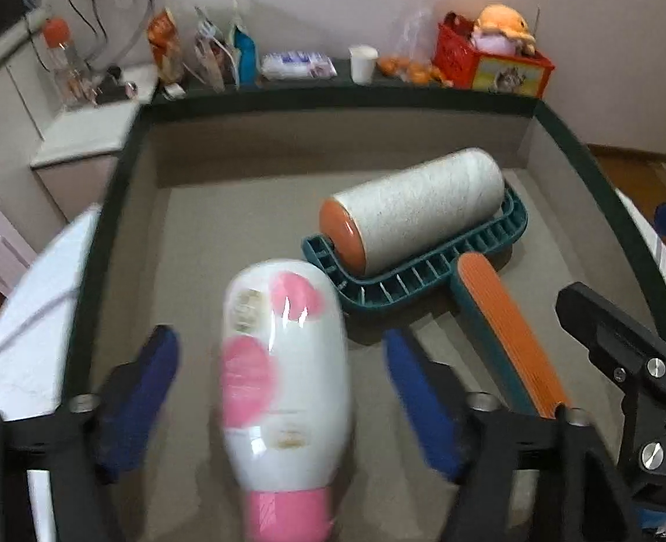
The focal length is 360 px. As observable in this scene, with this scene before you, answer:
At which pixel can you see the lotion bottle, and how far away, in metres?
(285, 376), 0.114 metres

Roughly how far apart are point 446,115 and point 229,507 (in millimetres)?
246

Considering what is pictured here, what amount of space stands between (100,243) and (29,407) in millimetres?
100

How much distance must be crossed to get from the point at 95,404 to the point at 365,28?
1.05 m

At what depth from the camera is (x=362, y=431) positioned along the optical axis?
14.3 centimetres

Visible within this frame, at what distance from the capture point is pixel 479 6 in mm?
786

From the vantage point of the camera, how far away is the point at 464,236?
6.80 inches

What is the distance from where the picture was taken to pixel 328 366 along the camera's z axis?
0.12 meters

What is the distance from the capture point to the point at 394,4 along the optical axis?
76.8cm

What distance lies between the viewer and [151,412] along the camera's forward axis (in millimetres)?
84

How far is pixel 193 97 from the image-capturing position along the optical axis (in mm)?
175

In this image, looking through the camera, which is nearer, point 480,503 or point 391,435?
point 480,503

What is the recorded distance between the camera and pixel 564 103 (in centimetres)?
111.4

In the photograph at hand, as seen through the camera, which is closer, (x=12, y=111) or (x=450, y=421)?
(x=450, y=421)

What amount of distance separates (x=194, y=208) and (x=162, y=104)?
65 mm

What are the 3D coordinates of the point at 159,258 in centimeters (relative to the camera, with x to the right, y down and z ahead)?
(-9.2, -0.6, 17.6)

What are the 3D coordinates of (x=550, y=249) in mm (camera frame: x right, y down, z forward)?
(144, -10, 206)

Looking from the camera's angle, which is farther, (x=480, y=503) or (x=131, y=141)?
(x=131, y=141)
